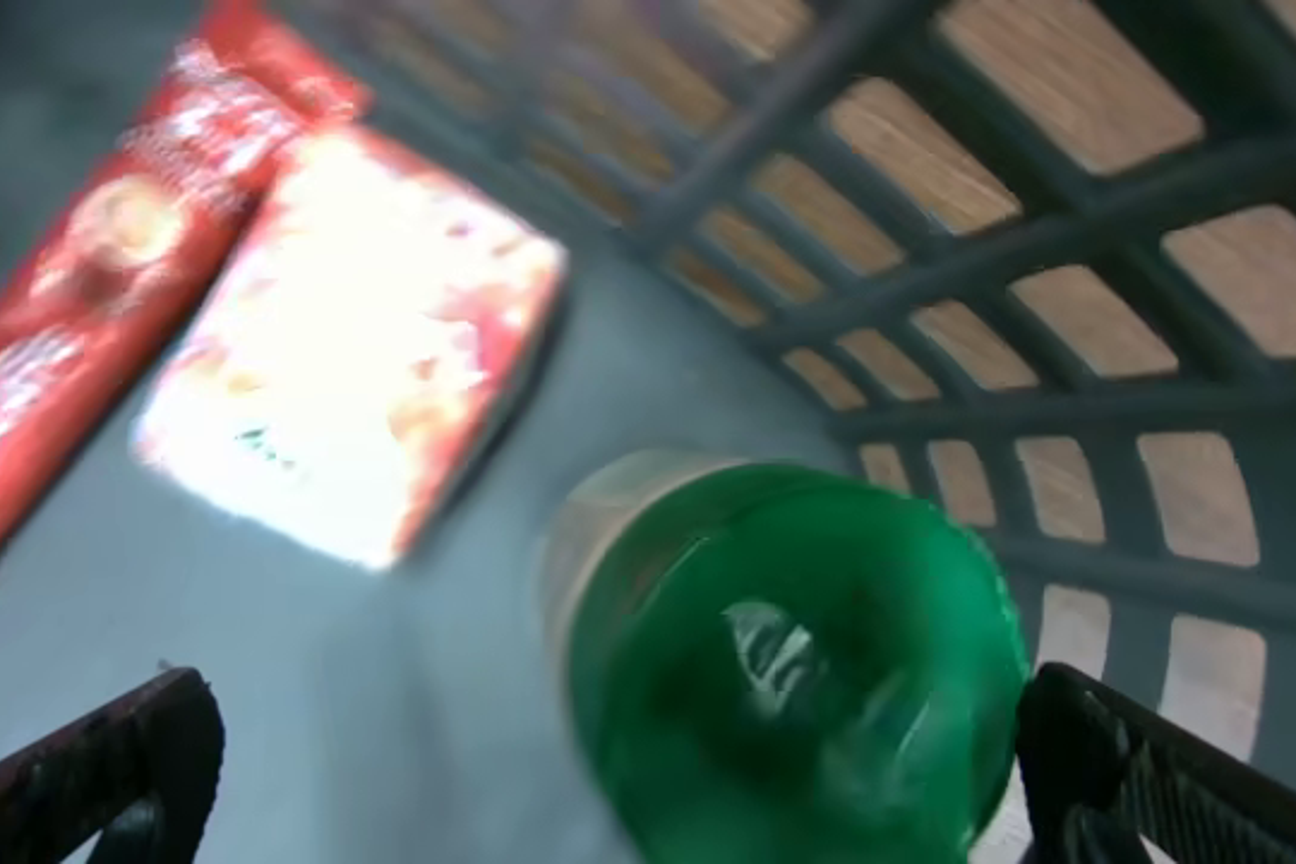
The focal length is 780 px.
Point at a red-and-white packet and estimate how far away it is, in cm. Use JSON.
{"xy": [356, 337], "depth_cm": 15.7}
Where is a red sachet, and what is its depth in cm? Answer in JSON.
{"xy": [20, 361], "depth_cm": 15.1}
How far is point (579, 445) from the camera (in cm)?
18.3
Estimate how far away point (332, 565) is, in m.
0.172
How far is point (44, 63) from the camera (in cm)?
15.1
